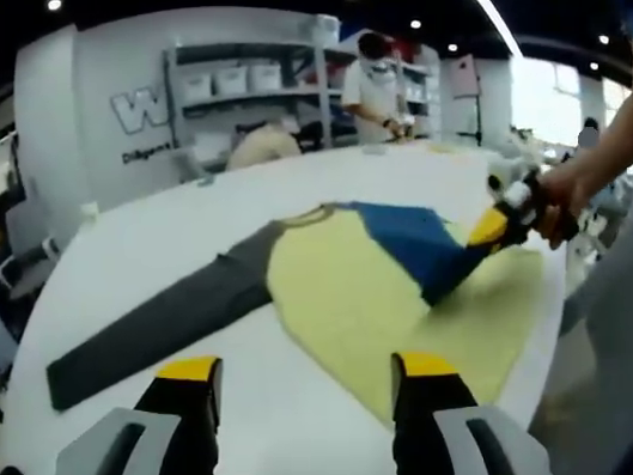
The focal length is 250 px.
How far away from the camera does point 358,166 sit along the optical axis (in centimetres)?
91.9

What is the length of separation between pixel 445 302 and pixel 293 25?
11.541 feet

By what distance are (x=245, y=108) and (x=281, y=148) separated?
1.439m

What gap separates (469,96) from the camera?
159.2 cm

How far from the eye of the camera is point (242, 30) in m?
2.094

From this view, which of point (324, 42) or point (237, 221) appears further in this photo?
point (324, 42)

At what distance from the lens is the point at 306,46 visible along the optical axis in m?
2.123

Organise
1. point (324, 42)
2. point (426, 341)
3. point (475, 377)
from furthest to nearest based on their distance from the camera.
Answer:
point (324, 42)
point (426, 341)
point (475, 377)

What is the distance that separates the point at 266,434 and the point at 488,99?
17.354 feet

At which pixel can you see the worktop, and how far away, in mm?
(148, 256), 402 mm

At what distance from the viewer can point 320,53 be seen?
2.198 meters

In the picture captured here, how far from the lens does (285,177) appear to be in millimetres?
839

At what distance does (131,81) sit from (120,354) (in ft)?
9.005

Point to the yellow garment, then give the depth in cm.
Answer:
[388,304], 26.5 cm

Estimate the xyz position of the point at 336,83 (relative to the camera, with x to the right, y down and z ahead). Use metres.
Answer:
(0.277, -1.874, 2.691)

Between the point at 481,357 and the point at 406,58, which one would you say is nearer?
the point at 481,357

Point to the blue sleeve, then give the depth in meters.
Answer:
(418, 244), 0.343 meters

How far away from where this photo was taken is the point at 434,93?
400.5 centimetres

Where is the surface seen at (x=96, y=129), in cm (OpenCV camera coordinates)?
(-208.3, -107.2, 159.1)

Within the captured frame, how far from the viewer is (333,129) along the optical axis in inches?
112.35
